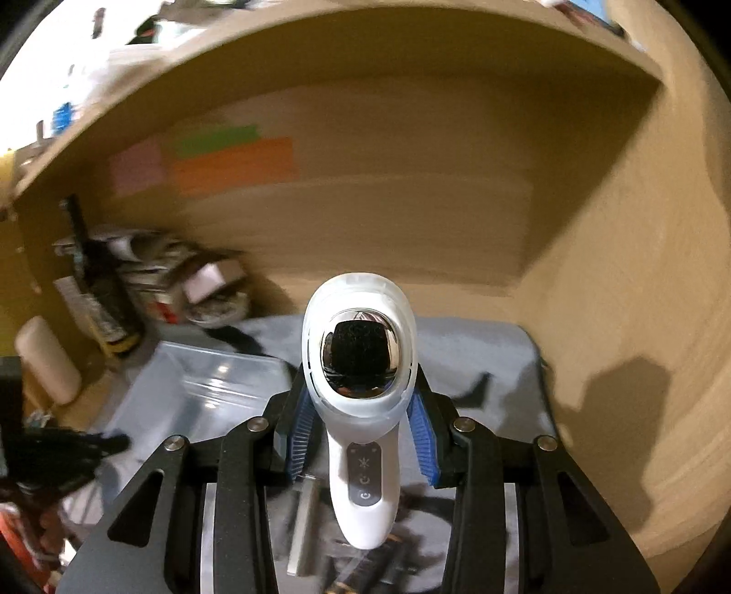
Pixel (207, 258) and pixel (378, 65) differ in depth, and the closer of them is pixel (378, 65).
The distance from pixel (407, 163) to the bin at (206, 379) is 36.3 cm.
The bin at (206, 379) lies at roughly 29.8 cm from the camera.
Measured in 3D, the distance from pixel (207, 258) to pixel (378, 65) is 35.2 cm.
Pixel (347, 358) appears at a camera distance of 9.1 cm.
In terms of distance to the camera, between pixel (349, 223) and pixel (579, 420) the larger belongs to pixel (349, 223).
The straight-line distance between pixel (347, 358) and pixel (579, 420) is 25.8 cm.
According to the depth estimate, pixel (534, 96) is 22.6 cm from the camera.
